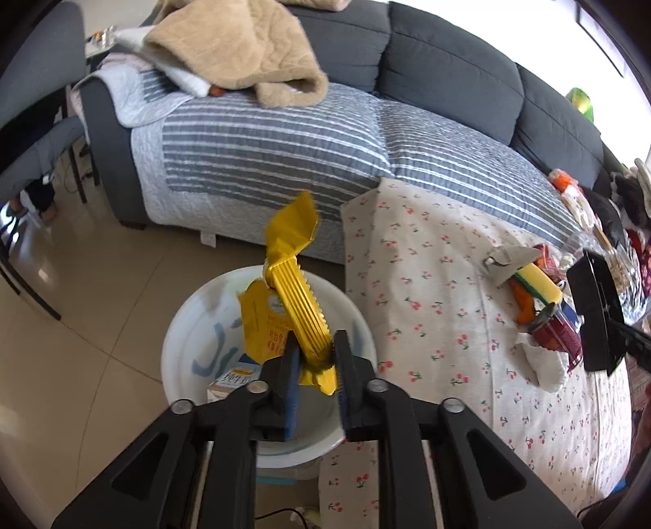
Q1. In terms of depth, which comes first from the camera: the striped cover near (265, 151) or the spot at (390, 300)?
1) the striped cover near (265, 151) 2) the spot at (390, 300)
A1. 2

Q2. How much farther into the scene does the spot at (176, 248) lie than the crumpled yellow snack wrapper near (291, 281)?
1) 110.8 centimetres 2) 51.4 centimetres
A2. 2

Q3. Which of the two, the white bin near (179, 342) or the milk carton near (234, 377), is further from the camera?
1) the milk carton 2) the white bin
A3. 1

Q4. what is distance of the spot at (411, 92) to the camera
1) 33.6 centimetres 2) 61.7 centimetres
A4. 2

